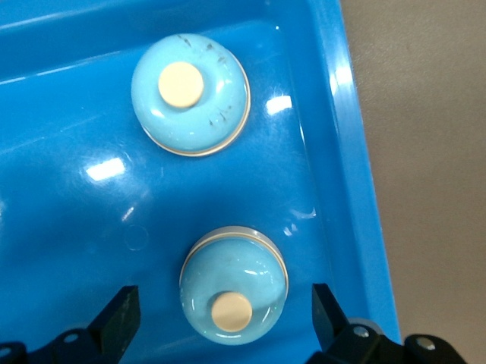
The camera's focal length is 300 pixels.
- gripper tip distance to the bell at (235, 287): 0.7 in
